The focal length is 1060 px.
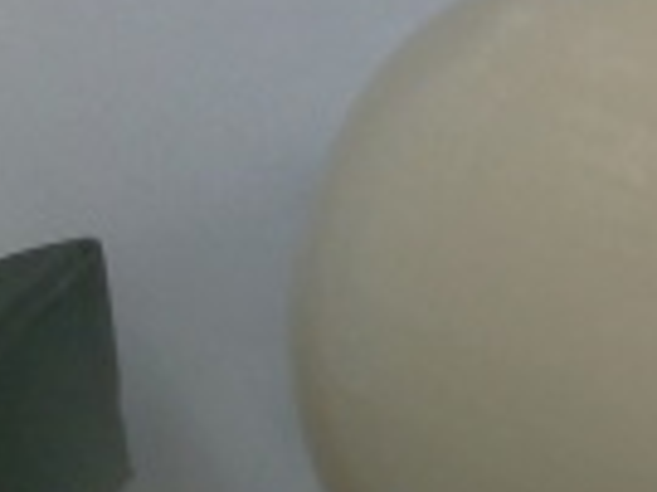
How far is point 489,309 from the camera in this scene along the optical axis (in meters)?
0.084

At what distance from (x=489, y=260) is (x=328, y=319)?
15 millimetres

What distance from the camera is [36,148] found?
0.139 m

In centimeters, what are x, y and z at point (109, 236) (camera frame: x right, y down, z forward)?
(-2.5, -0.1, 13.4)

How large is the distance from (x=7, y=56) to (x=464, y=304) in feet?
0.269

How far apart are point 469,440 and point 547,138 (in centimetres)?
2.5

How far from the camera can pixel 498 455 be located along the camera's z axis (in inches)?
3.22

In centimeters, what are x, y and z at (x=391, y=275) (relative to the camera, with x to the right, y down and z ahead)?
(0.6, 0.2, 8.7)

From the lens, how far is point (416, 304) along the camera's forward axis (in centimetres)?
8.6

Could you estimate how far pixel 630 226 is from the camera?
0.082 metres

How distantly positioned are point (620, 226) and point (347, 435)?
0.028 meters

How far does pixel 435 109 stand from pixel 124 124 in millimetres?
58

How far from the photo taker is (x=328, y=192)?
0.305 feet

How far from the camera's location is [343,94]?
13.0 centimetres

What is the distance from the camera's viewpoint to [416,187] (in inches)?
3.44

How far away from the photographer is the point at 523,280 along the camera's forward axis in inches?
3.28

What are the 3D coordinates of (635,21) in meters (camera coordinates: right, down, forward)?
(0.026, -0.019, 0.085)
